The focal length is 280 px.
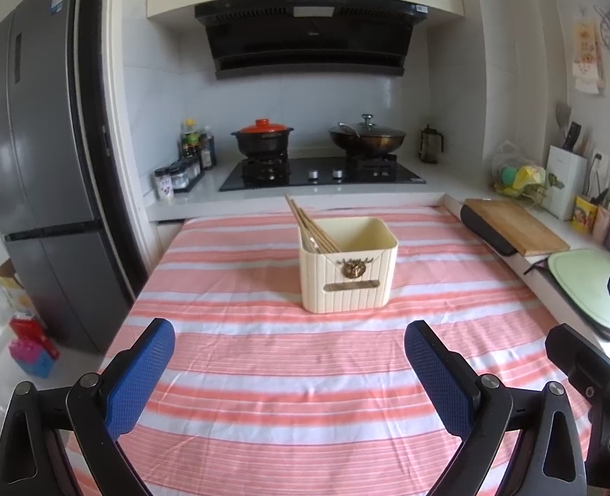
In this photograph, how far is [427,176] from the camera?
3.386 feet

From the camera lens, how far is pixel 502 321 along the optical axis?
1.366 feet

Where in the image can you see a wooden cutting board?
[513, 226]

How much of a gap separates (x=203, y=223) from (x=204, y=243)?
0.444 feet

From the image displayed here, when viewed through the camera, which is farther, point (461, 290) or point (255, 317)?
point (461, 290)

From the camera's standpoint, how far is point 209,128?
1206mm

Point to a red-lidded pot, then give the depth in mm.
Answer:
(263,138), 964 mm

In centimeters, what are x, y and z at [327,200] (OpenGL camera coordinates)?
(7.2, 14.8, -84.9)

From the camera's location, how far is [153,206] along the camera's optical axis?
82.8 cm

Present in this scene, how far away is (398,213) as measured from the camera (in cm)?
82.7

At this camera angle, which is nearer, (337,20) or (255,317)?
(255,317)

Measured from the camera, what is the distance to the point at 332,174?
96.2cm

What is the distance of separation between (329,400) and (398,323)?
0.625 ft

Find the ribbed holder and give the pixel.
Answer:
(349,264)

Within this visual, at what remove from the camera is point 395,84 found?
1.169 m

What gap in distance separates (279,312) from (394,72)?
1.218 metres

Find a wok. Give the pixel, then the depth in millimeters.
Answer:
(365, 138), 925 millimeters

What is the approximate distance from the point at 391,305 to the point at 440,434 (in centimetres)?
26.1

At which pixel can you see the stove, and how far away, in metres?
(321, 175), 1.020 metres

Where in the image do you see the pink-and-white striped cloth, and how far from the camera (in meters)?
(291, 370), 0.376 meters

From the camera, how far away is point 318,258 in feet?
1.388

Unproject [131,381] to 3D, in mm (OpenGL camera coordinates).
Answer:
(-56, -45, -70)

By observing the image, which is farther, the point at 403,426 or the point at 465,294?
the point at 465,294
